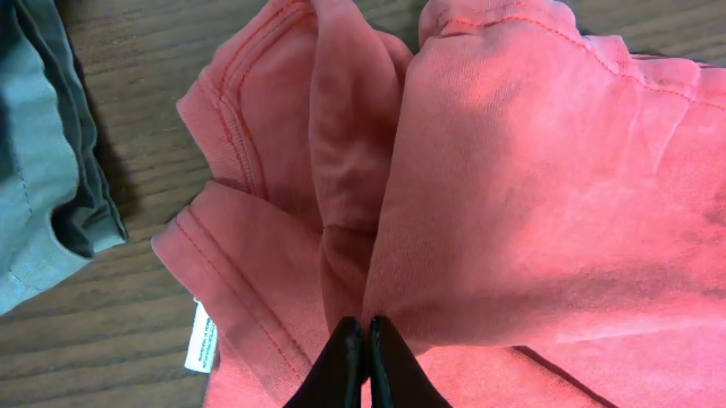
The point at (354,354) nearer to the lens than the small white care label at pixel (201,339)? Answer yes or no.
Yes.
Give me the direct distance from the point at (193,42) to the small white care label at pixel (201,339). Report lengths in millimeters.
123 mm.
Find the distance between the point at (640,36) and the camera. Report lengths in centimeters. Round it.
16 cm.
